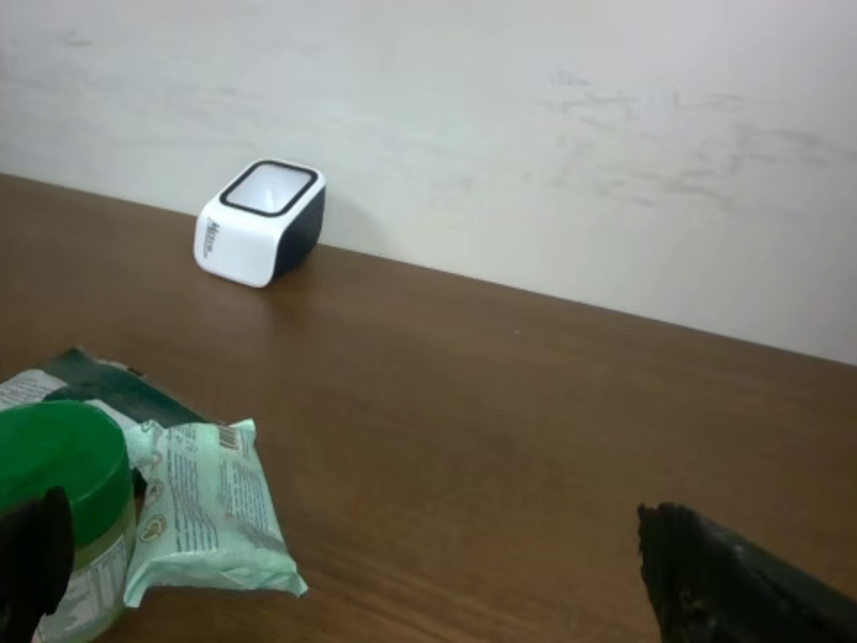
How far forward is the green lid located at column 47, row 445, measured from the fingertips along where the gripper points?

roughly 4.4 in

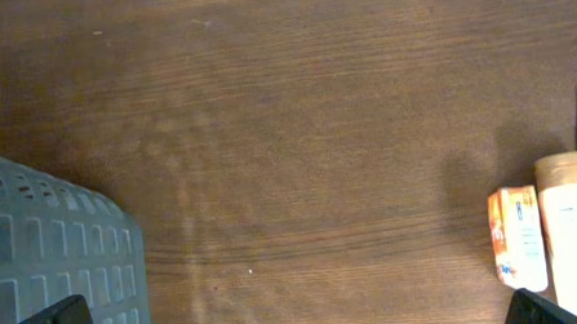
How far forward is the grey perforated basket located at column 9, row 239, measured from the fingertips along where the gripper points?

roughly 4.4 in

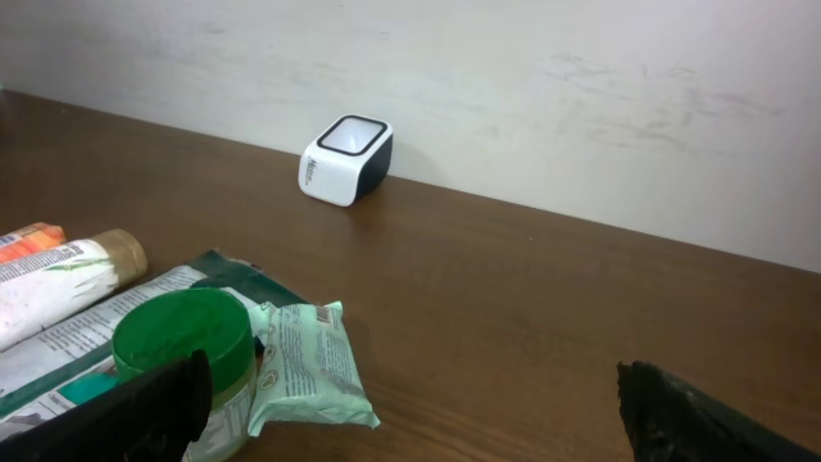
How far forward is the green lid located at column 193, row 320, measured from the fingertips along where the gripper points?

roughly 4.4 in

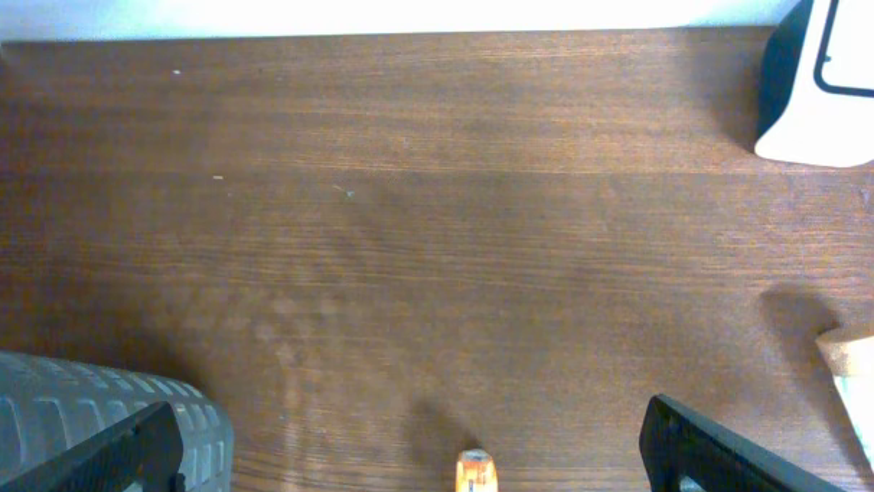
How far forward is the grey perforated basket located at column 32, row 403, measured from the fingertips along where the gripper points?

roughly 2.5 in

